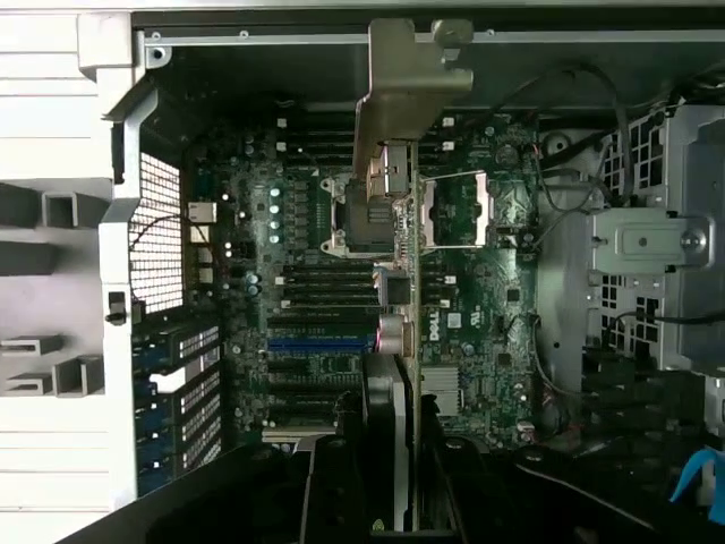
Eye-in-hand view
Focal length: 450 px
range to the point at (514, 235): 15.8 inches.
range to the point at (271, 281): 16.1 inches.
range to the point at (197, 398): 13.8 inches.
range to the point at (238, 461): 3.8 inches.
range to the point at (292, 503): 3.7 inches.
